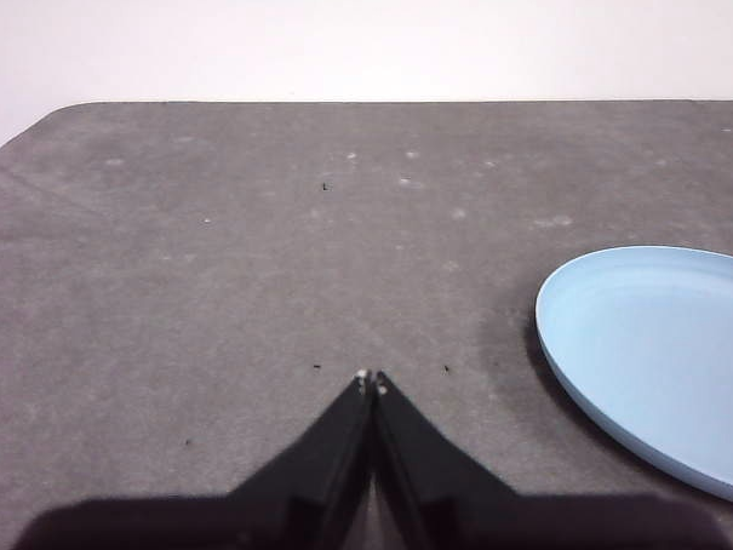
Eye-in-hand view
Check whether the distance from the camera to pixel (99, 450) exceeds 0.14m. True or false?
true
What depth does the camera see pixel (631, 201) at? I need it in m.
0.499m
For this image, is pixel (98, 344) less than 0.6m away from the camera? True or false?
true
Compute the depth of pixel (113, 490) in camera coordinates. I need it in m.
0.241m
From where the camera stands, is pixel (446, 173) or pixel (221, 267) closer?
pixel (221, 267)
